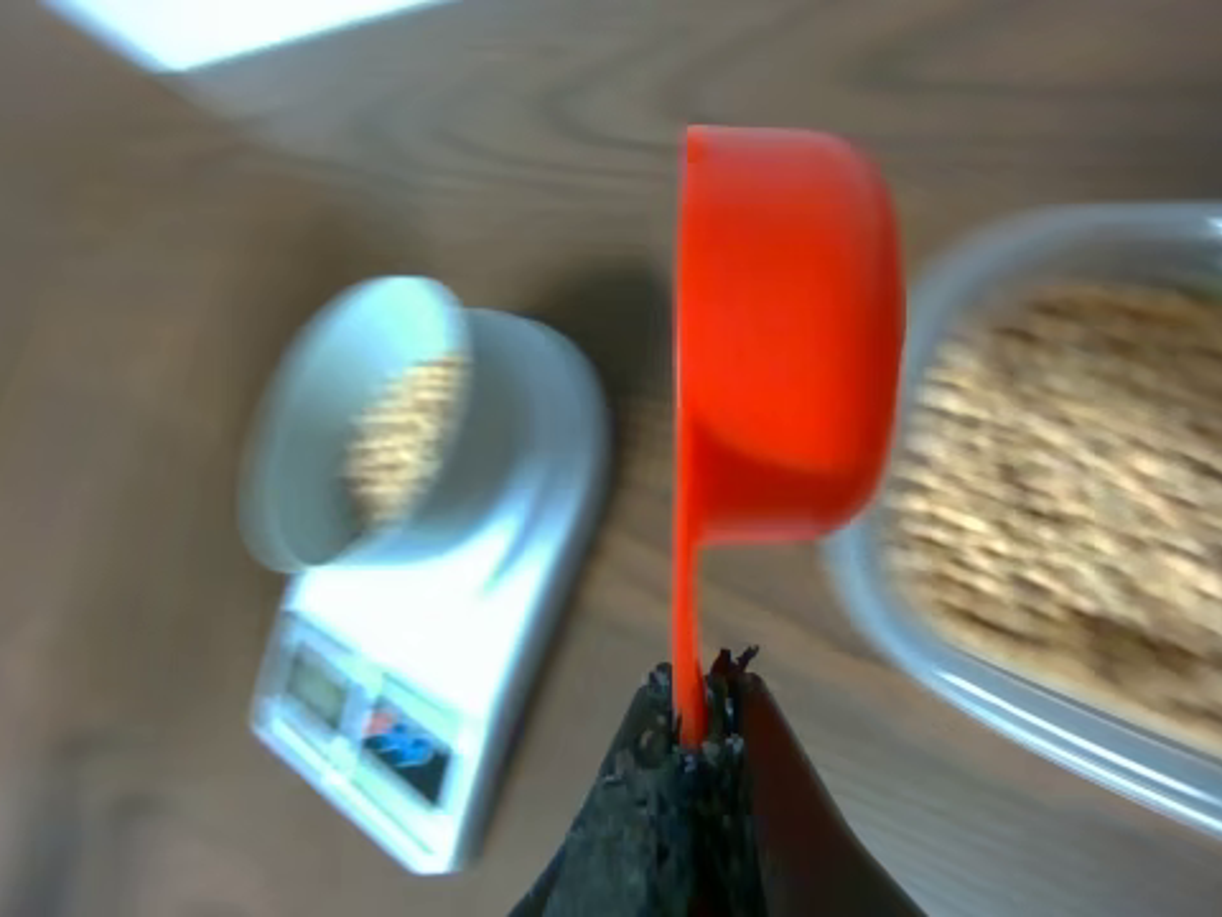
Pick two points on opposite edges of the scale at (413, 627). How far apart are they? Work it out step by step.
Real span ≈ 22.5 cm
Edges: (347, 814), (527, 319)
Span in pixels = sqrt((527 - 347)^2 + (814 - 319)^2) = 527 px
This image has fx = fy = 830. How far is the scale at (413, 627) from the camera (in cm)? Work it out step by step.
Distance from the camera = focal length * real span / span in pixels = 830 * 22.5 / 527 = 35.4 cm
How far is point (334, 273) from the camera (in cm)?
54.6
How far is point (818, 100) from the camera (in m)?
0.35
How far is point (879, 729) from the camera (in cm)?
25.2
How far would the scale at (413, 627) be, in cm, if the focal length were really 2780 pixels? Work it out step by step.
Distance from the camera = focal length * real span / span in pixels = 2780 * 22.5 / 527 = 118.7 cm
